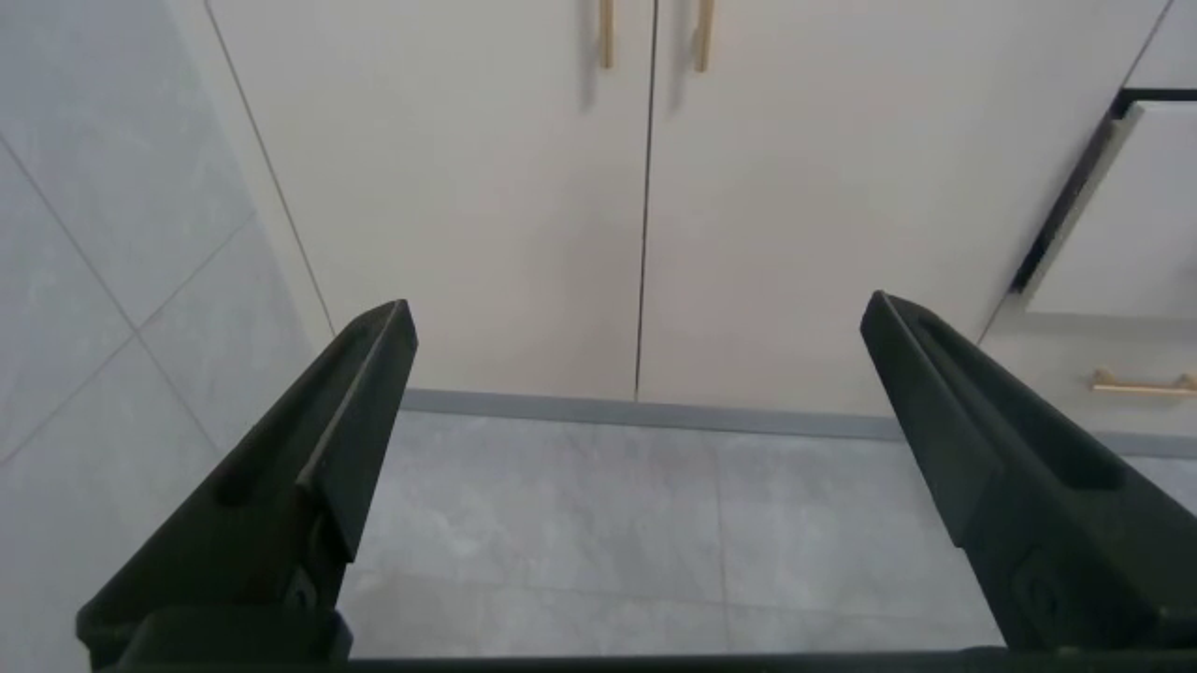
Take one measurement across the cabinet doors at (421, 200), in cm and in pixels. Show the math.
Real size ≈ 39.9 cm
Endpoints: (287, 200), (642, 200)
Apparent size = 642 − 287 = 355 px
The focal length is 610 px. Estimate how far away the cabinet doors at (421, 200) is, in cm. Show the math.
Depth = focal length × real size / apparent size = 610 × 39.9 / 355 = 68.6 cm
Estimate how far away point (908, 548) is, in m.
0.819
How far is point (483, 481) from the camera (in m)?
0.902
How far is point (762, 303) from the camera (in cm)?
73.9
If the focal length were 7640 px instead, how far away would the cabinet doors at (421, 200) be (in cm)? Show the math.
Depth = focal length × real size / apparent size = 7640 × 39.9 / 355 = 858.7 cm
